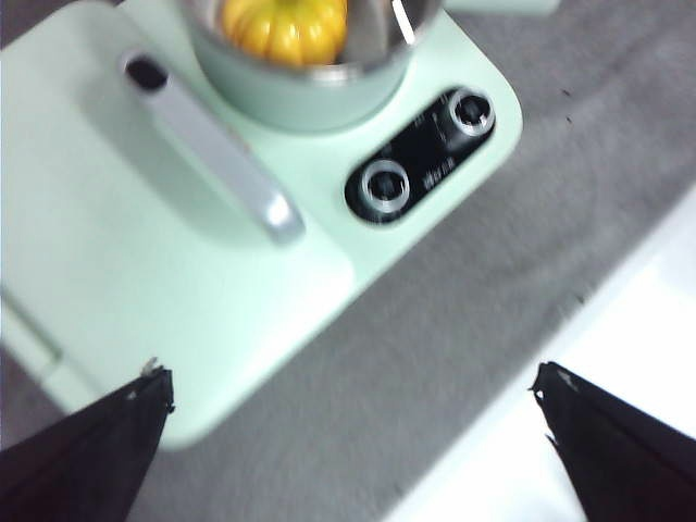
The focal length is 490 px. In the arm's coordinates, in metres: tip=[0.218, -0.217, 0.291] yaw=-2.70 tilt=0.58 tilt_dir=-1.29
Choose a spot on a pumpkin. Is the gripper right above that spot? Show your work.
Pumpkin: pixel (296, 33)
Where the gripper would land: (321, 371)
Gap right in the picture ≈ -0.023 m
Gap up in the picture ≈ 0.201 m
Picture right, in the arm's axes = (cos(yaw), sin(yaw)) = (cos(-2.70), sin(-2.70)) = (-0.904, -0.427)
Picture up, in the arm's axes = (-sin(yaw), cos(yaw)) = (0.427, -0.904)
Move = gap right · picture right + gap up · picture up = -0.023 · (-0.904, -0.427) + 0.201 · (0.427, -0.904) = (0.107, -0.172) m
Goal = tip + move = (0.218, -0.217) + (0.107, -0.172) = (0.325, -0.389) m
Length of the move = √(0.107² + (-0.172)²) = 0.203 m
Lined up (within 0.02 m)? 0.203 ≥ 0.02, so no
